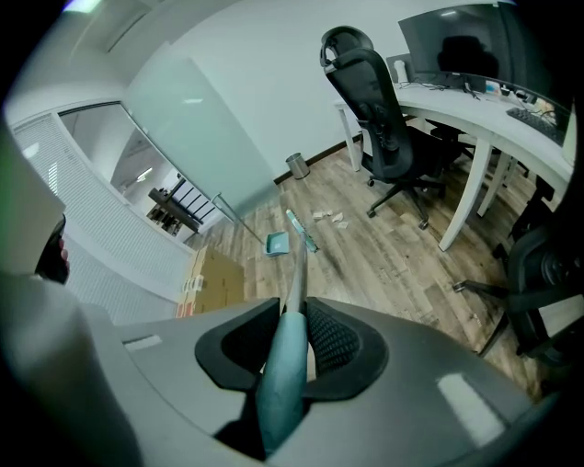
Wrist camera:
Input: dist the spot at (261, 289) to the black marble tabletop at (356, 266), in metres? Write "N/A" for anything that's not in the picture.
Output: N/A
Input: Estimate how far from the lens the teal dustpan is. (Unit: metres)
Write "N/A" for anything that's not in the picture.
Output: 1.30 m.
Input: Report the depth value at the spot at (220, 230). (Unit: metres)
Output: 2.12 m.
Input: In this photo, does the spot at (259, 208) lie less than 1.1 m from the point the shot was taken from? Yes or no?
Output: No.
